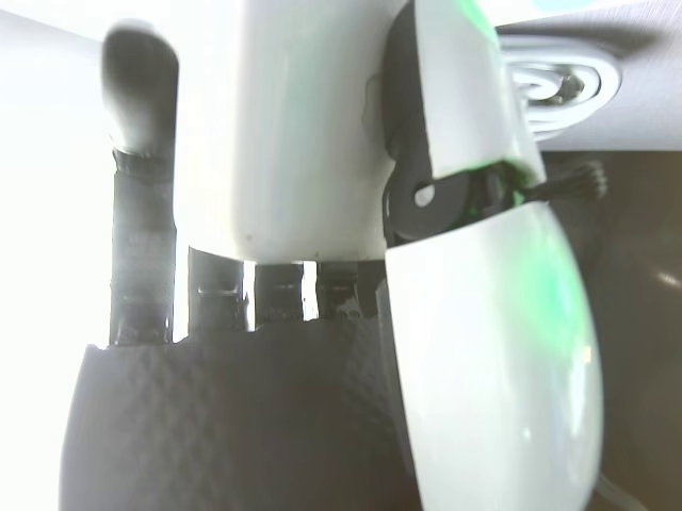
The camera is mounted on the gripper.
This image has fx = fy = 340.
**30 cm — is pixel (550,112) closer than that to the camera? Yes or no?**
Yes.

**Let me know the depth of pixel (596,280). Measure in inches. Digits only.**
21.9

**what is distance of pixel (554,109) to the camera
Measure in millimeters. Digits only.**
190

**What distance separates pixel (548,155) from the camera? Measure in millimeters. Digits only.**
536

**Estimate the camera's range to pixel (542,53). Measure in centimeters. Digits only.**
15.3

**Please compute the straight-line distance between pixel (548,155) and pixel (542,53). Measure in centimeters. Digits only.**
45.8

